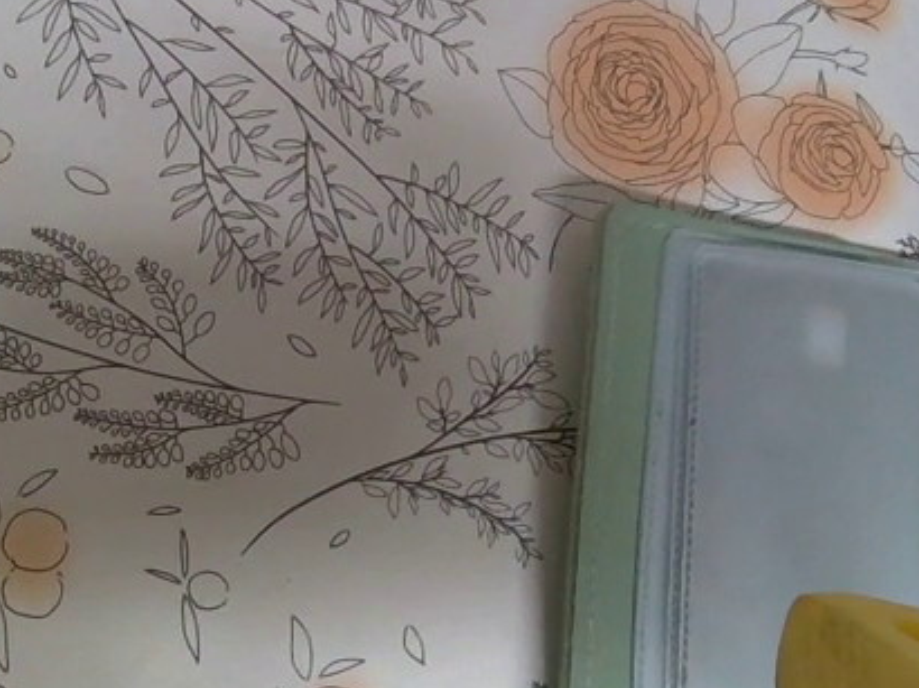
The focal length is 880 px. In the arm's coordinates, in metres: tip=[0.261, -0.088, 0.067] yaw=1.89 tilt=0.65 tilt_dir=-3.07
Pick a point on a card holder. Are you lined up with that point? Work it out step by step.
Card holder: at (776, 453)
Spot straight below the gripper: (292, 581)
Offset right in the picture ≈ 0.088 m
Offset up in the picture ≈ 0.020 m
Picture right, in the arm's axes = (cos(yaw), sin(yaw)) = (cos(1.89), sin(1.89)) = (-0.314, 0.949)
Picture up, in the arm's axes = (-sin(yaw), cos(yaw)) = (-0.949, -0.314)
Move = offset right × picture right + offset up × picture up = 0.088 × (-0.314, 0.949) + 0.020 × (-0.949, -0.314) = (-0.047, 0.077) m
Target = tip + move = (0.261, -0.088) + (-0.047, 0.077) = (0.214, -0.011) m
Length of the move = √((-0.047)² + 0.077²) = 0.090 m
Lined up (within 0.02 m)? 0.090 ≥ 0.02, so no
